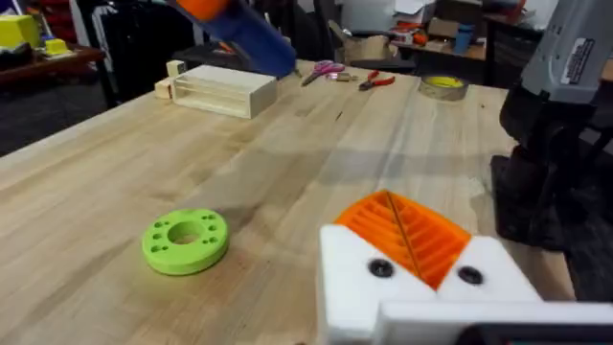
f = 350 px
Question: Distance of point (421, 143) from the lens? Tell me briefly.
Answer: It's about 607 millimeters away.

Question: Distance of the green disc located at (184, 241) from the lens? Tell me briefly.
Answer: It's about 388 millimeters away.

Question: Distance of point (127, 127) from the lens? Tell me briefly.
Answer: It's about 625 millimeters away.

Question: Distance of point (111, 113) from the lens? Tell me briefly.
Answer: It's about 675 millimeters away.

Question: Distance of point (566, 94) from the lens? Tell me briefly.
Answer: It's about 362 millimeters away.

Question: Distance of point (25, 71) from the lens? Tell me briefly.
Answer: It's about 1226 millimeters away.

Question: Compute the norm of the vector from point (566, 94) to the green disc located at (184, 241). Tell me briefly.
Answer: 436 millimeters

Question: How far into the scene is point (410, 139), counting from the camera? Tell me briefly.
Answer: It's 620 millimeters away.

